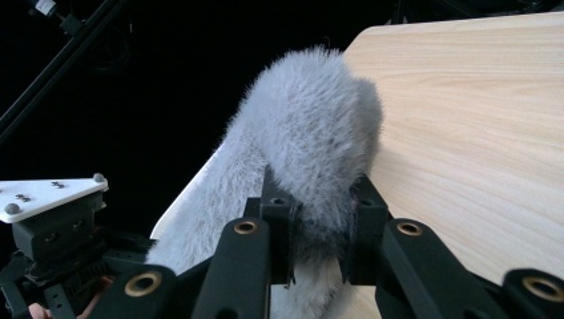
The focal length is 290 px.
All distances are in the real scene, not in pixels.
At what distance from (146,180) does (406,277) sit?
1127 mm

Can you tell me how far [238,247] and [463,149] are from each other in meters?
0.316

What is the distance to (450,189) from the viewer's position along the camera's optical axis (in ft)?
0.951

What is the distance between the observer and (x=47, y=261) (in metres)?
0.207

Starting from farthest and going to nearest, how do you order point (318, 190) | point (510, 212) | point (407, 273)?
point (510, 212) → point (318, 190) → point (407, 273)

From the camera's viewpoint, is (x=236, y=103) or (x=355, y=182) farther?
(x=236, y=103)

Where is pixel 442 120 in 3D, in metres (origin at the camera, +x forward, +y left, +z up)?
(0.340, -0.190, 0.046)

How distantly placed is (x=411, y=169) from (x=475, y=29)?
225mm

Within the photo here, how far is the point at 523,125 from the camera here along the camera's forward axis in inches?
10.99

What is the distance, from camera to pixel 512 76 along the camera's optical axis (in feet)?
1.032

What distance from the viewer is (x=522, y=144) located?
0.271 meters

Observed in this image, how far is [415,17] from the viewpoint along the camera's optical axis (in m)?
1.285

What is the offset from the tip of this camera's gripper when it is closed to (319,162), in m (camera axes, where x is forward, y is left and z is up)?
(-0.027, -0.002, 0.006)

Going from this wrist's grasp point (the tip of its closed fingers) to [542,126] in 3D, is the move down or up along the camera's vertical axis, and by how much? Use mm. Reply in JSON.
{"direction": "up", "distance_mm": 37}

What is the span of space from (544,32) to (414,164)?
0.204m

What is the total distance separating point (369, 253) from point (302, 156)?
0.107 ft

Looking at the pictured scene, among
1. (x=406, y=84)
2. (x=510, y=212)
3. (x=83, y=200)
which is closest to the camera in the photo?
(x=83, y=200)

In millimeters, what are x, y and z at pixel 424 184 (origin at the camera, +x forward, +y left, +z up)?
(310, -154, -26)

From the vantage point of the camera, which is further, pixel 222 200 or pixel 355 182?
pixel 222 200

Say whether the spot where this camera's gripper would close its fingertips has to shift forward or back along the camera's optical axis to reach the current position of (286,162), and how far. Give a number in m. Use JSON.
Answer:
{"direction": "back", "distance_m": 0.024}

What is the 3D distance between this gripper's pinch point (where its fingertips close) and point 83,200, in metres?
0.202

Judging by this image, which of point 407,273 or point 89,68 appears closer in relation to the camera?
point 407,273

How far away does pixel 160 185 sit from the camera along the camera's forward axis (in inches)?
42.70

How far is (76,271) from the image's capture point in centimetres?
21.4

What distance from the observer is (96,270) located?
22.9 centimetres

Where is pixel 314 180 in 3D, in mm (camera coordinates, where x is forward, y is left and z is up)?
(84, -10, -6)
